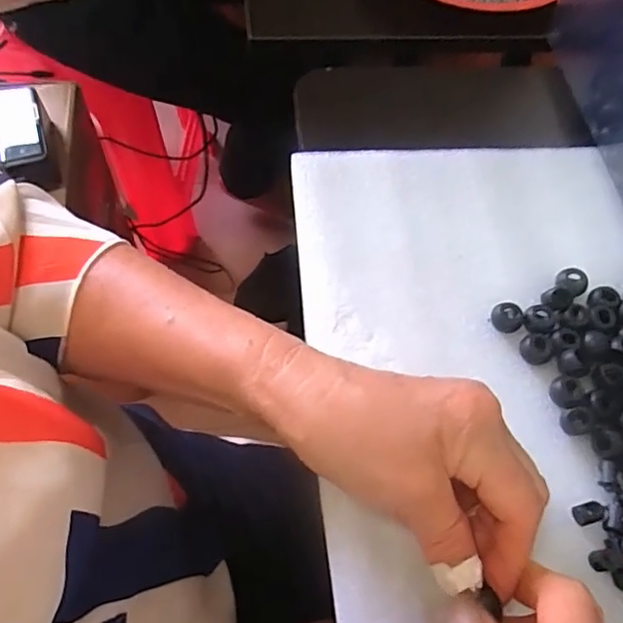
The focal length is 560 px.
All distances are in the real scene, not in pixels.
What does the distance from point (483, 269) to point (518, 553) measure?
0.17 meters

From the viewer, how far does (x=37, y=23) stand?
2.456 feet

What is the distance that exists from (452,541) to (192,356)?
5.49 inches

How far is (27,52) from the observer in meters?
0.83

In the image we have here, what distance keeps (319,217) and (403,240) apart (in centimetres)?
5.5

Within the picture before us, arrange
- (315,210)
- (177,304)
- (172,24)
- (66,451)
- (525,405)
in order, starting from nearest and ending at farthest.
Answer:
1. (66,451)
2. (177,304)
3. (525,405)
4. (315,210)
5. (172,24)

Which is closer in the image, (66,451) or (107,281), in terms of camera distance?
(66,451)

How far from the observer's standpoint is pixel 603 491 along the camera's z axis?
0.918 ft

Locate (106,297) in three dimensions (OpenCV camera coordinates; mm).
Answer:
(-104, -7, 282)

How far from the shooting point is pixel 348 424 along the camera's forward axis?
225 mm

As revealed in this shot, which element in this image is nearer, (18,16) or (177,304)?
(177,304)

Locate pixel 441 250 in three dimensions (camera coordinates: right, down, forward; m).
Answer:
(0.081, -0.038, 0.346)

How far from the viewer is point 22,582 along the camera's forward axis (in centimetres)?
19.4

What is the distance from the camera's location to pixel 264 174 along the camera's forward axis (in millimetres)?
1024

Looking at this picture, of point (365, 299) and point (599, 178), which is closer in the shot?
point (365, 299)

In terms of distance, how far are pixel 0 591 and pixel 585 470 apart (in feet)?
0.87

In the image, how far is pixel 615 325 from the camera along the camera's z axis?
0.32 metres

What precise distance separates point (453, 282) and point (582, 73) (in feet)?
0.79

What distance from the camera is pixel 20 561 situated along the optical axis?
19.6 cm

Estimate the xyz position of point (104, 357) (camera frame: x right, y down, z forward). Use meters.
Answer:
(-0.109, 0.024, 0.293)

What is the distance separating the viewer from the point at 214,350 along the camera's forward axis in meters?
0.25

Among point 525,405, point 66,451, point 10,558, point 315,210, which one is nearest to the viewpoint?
point 10,558

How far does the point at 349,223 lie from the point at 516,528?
199mm
